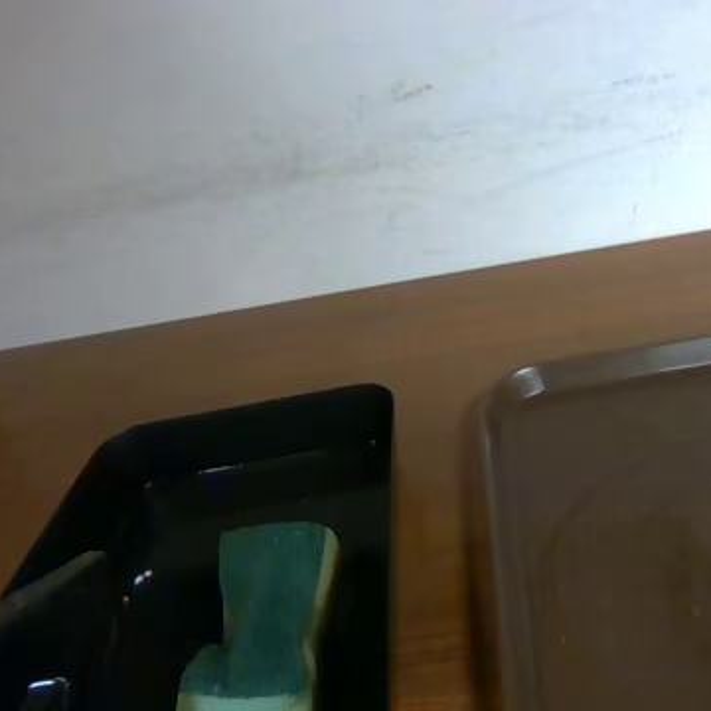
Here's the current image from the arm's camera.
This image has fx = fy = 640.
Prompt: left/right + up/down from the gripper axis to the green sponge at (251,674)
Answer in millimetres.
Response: Shift 72 millimetres to the left and 147 millimetres down.

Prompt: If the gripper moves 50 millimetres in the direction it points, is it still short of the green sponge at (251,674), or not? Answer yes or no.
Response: Yes

